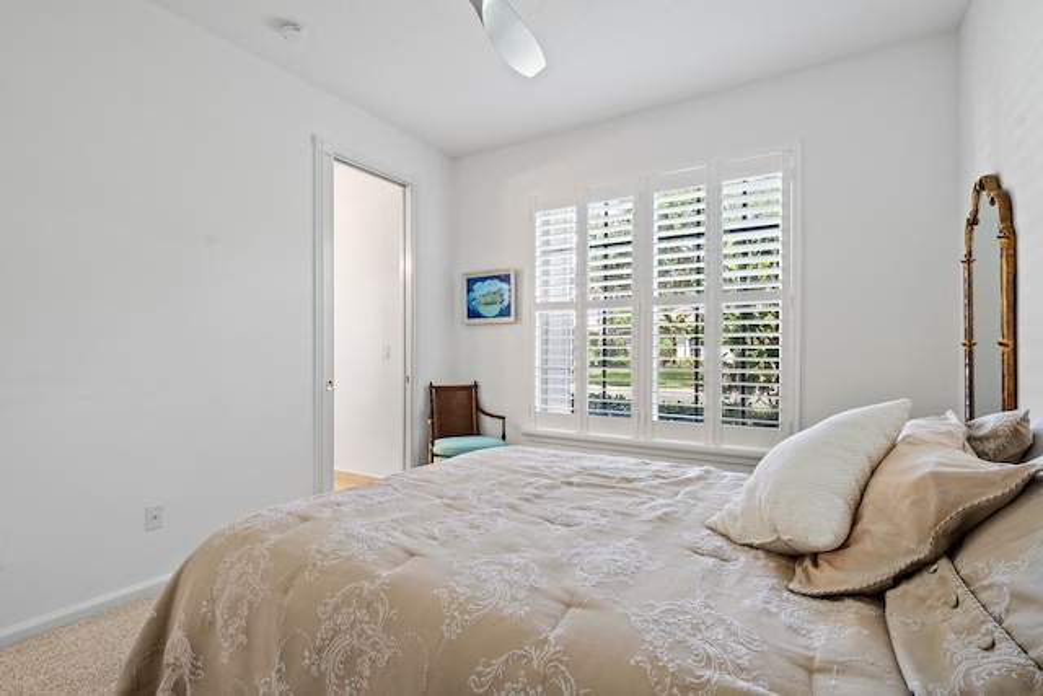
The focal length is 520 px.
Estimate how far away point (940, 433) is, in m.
1.26
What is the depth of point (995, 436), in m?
1.20
